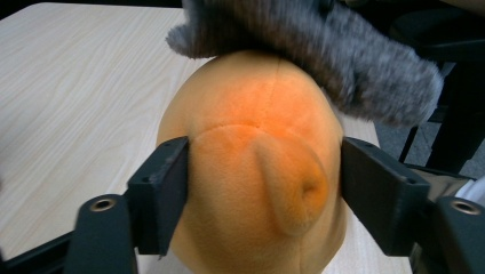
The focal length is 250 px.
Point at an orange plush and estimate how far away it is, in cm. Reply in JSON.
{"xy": [261, 225], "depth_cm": 7.9}
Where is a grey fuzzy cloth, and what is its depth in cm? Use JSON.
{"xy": [381, 83], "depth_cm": 12.9}
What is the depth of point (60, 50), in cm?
36.0
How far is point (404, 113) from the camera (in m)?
0.131
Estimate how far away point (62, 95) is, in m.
0.290
